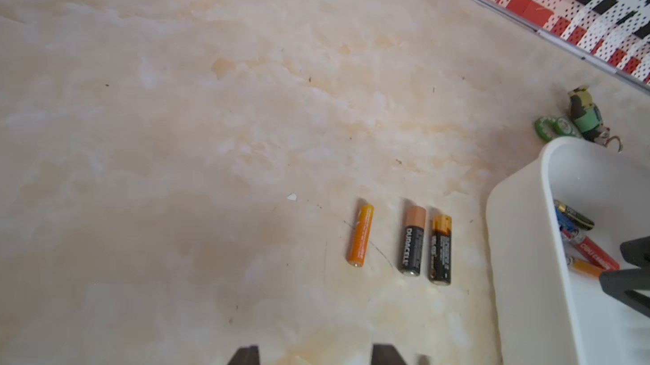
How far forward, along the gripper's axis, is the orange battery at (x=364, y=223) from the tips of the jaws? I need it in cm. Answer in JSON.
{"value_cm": 12.0}
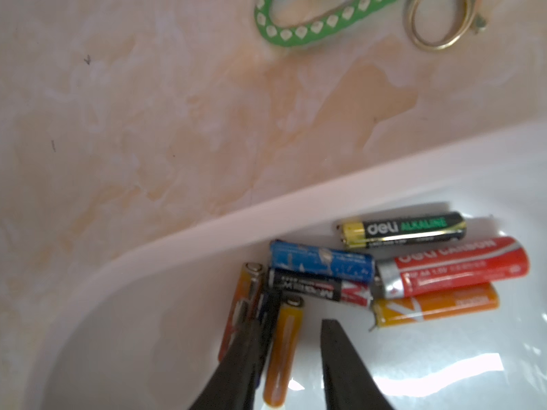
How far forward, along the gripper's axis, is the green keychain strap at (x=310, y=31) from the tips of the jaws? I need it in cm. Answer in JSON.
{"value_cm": 5.4}
